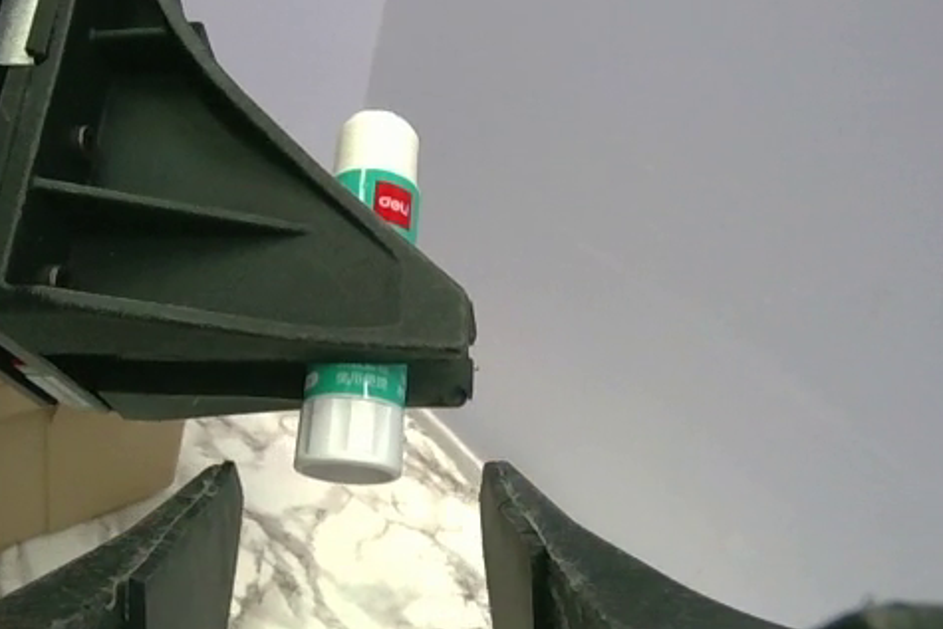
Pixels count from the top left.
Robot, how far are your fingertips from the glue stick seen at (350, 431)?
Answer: Roughly 1.6 centimeters.
